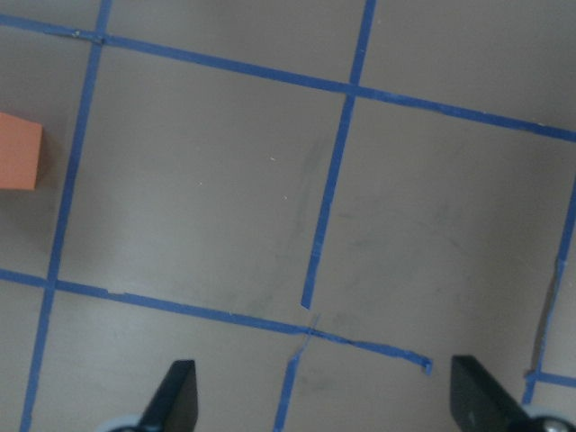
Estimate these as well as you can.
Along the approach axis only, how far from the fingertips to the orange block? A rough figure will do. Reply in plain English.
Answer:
The fingertips would draw even with the orange block after a forward move of 218 millimeters.
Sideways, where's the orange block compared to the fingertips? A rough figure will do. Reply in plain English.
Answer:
The lateral offset of the orange block from the gripper fingertips is 252 millimeters to the left.
